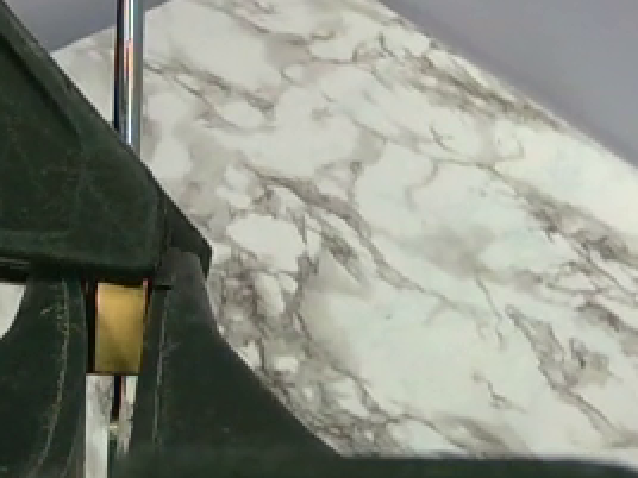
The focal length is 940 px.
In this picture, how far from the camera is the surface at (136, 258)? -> 0.123 meters
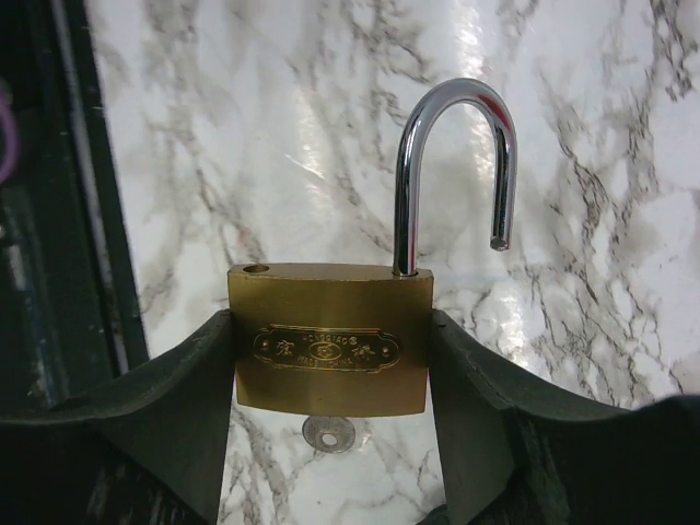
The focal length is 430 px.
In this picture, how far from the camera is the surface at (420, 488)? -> 0.281 meters
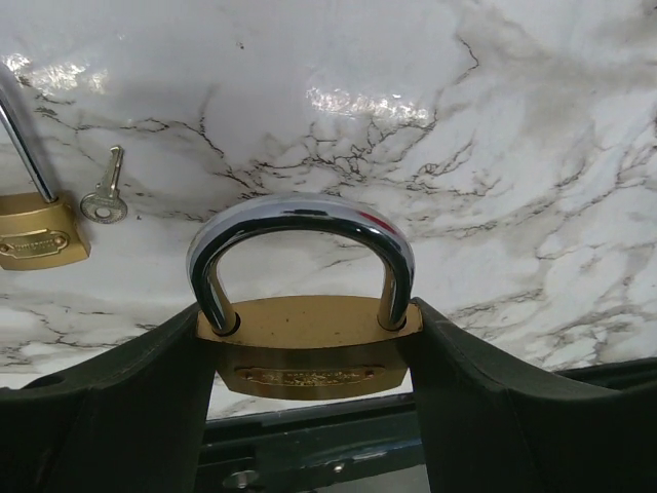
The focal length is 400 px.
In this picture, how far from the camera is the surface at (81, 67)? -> 0.124 meters
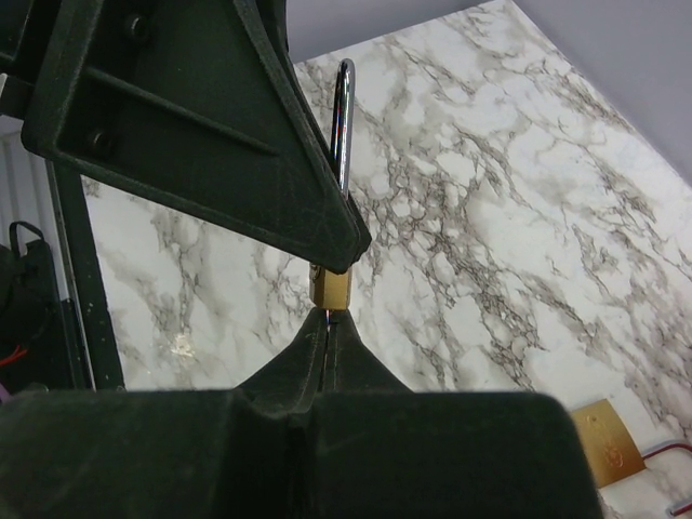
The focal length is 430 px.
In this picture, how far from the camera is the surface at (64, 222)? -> 0.527 meters
